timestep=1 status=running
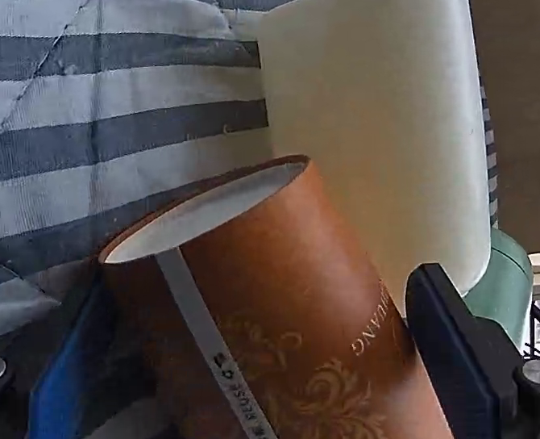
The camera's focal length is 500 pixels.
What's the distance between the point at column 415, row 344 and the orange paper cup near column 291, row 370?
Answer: roughly 3.4 cm
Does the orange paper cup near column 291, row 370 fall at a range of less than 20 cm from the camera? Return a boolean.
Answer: true
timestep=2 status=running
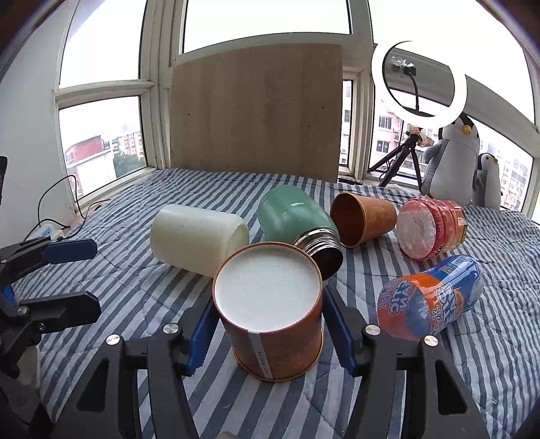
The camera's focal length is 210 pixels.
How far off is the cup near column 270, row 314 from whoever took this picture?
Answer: roughly 8.6 cm
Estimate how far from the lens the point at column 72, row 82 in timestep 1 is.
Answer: roughly 10.7 cm
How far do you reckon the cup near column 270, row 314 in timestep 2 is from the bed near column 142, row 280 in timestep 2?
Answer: roughly 20.0 cm
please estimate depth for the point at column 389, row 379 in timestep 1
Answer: roughly 9.7 cm
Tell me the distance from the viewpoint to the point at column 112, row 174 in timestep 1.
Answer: roughly 11.7 cm
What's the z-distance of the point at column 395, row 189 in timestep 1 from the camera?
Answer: roughly 12.3 cm
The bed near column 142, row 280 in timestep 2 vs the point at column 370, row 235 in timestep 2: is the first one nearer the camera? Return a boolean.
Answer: true
